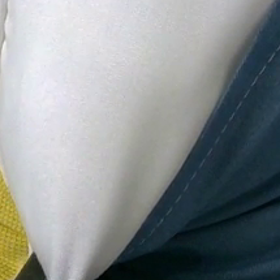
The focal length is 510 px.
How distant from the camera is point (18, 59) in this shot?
0.386ft

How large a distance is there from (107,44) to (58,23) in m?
0.013

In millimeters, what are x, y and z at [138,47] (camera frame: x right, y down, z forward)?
(-1, -20, 115)

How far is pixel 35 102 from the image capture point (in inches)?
4.46

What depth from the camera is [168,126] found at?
0.114 m

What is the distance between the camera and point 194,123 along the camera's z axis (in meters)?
0.119

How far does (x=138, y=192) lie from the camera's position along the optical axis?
0.110 m

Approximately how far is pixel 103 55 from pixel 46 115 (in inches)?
0.71

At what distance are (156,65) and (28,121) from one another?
3.1 centimetres

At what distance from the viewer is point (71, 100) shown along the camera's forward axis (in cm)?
11.2

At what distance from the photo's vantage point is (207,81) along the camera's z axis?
12.1 cm

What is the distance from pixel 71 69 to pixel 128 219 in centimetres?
3.5

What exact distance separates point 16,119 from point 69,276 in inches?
1.48

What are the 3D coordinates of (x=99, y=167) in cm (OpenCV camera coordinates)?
(-0.9, 0.6, 10.8)

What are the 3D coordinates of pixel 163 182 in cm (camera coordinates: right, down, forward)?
(0.5, 1.0, 11.4)

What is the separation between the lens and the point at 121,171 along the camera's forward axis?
0.109 meters

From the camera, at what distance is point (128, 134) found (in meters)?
0.110
